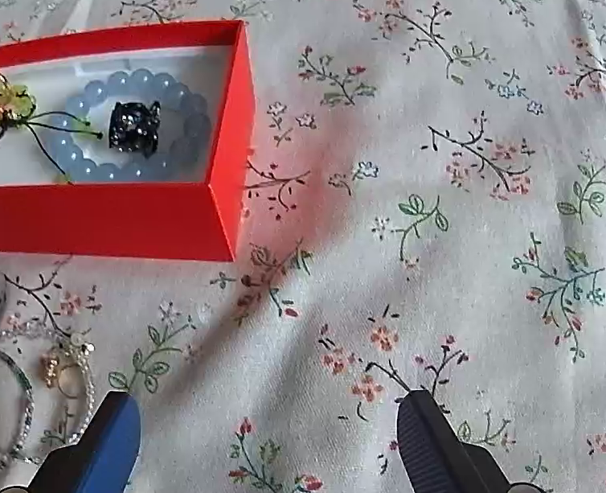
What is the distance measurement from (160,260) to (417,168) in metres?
0.122

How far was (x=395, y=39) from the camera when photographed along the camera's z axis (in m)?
0.257

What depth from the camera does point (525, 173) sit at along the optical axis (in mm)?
215

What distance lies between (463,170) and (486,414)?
110 mm

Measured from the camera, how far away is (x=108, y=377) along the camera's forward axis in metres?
0.189

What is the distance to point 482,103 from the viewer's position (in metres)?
0.238

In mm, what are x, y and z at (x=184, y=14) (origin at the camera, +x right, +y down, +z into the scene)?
(-72, -145, 278)

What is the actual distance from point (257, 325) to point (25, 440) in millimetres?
113

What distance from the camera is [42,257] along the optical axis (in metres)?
0.210

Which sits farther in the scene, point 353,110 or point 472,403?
point 353,110

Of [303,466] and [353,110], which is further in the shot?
[353,110]

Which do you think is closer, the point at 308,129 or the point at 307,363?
the point at 307,363

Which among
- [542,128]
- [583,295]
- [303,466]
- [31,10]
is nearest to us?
[303,466]

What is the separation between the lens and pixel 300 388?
0.588ft

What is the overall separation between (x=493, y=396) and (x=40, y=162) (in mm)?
213

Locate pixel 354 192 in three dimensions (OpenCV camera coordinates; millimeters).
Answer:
(22, -23, 210)

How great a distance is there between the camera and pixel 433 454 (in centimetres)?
8.7

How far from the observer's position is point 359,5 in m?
0.270

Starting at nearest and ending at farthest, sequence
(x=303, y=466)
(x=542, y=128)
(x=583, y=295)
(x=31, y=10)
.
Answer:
(x=303, y=466) < (x=583, y=295) < (x=542, y=128) < (x=31, y=10)

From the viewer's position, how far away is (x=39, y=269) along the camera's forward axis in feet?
0.676

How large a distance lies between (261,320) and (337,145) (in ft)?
0.302

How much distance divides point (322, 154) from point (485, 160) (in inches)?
3.05

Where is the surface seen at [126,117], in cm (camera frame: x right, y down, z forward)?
(-7.1, -5.3, 18.7)
